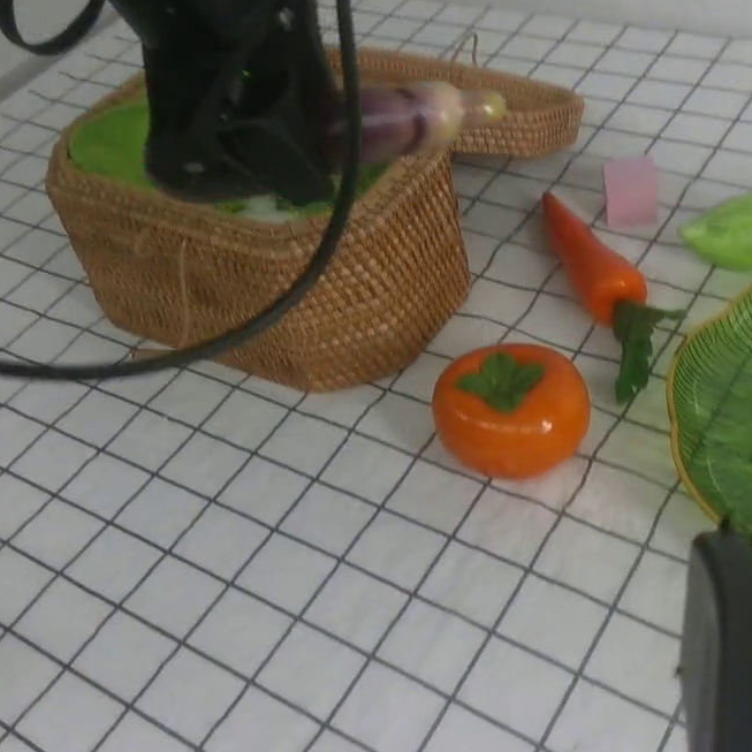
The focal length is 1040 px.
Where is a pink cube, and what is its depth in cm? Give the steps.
Position in the image: (630, 190)
Edge pixels: (631, 157), (631, 232)
Size in the image = 232 - 157 = 75 px
Real size: about 5.3 cm
Distance from the camera = focal length * real size / size in the image = 1040 * 5.3 / 75 = 73.5 cm
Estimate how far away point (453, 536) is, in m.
0.582
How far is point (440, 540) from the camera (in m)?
0.581
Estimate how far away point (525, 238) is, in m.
0.764
